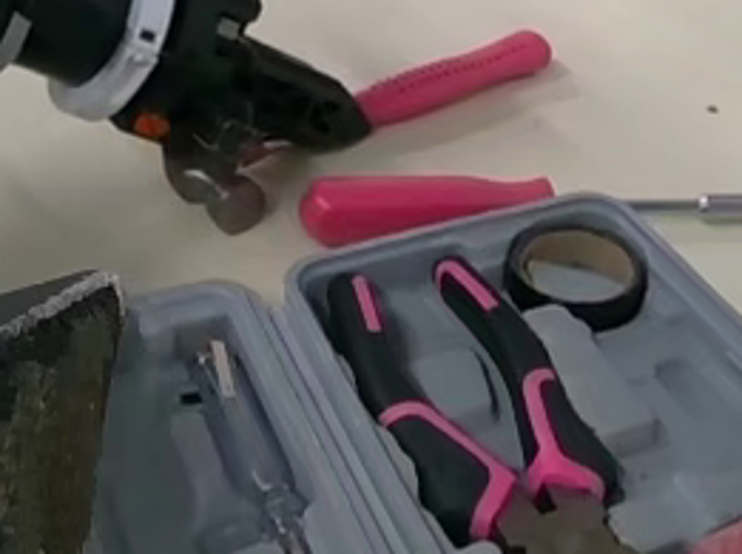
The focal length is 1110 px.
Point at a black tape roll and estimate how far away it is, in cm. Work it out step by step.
Location: (598, 251)
Edge pixels: (510, 253), (644, 292)
Size in the image = sqrt((644 - 510)^2 + (292 - 253)^2) = 140 px
True size ≈ 4.2 cm
Depth = focal length * true size / size in the image = 1110 * 4.2 / 140 = 33.3 cm
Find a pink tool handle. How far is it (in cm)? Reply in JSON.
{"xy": [439, 83], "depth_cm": 44.0}
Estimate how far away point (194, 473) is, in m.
0.286
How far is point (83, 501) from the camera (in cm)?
8.9
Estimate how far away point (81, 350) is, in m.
0.091
